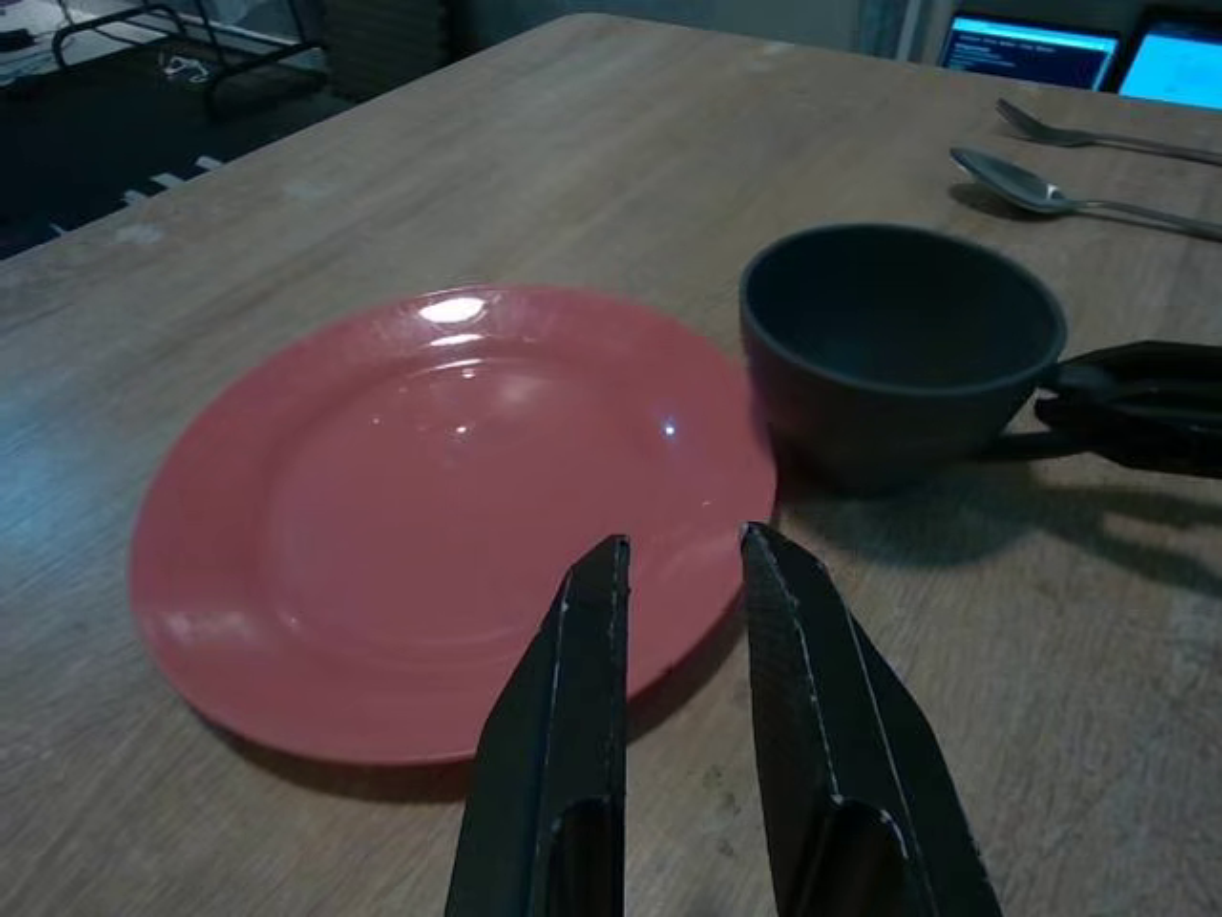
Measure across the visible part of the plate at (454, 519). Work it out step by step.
True size ≈ 20.6 cm
Edges: (144, 636), (752, 408)
Apparent size = √((752 - 144)² + (636 - 408)²) = 649 px
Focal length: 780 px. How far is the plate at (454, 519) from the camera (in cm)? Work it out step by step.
Distance from the camera = focal length · true size / apparent size = 780 · 20.6 / 649 = 24.8 cm
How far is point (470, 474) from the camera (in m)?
0.281
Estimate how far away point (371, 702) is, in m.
0.212
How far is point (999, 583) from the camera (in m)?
0.247
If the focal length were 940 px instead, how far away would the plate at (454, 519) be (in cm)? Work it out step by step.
Distance from the camera = focal length · true size / apparent size = 940 · 20.6 / 649 = 29.8 cm
